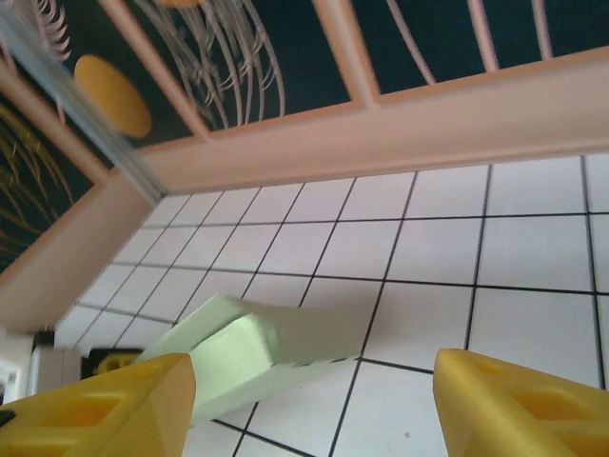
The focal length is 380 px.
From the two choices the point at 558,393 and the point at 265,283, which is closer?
the point at 558,393

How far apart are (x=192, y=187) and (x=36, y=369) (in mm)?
701

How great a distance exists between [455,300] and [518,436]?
0.35 metres

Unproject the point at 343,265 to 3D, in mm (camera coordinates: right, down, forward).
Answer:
(51, 42, 490)

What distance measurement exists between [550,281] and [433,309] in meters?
0.11

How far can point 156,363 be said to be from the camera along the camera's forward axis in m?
0.08

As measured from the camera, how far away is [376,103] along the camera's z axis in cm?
53.9

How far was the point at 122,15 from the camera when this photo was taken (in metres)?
0.60

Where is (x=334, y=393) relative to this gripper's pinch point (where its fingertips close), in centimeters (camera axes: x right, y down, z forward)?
(2.8, 12.6, 28.0)

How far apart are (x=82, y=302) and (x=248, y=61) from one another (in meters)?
0.54

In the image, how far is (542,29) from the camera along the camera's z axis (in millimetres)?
397

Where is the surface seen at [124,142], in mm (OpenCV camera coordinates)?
(-411, -206, 853)

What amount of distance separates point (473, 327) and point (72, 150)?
2.718 feet

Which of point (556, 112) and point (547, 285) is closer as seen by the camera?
point (547, 285)

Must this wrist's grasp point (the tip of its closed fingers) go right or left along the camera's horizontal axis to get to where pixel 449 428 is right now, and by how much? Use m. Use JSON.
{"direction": "right", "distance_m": 0.031}

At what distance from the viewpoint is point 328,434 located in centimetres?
34.8

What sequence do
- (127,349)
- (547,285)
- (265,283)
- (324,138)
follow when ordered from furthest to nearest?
(324,138) → (265,283) → (547,285) → (127,349)

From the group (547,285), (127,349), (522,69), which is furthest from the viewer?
(522,69)

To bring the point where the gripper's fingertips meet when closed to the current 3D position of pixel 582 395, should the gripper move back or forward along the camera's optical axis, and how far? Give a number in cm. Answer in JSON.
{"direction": "back", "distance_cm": 2.7}

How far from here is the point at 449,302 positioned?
389 mm

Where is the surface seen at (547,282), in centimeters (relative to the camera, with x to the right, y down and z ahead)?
(23.4, 4.8, 35.9)

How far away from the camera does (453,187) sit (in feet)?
1.64

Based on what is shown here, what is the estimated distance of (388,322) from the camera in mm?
404

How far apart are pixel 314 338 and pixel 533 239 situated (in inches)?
10.65

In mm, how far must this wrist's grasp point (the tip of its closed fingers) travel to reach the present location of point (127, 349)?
264

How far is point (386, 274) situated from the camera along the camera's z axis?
448 mm

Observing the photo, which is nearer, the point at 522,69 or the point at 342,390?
the point at 342,390
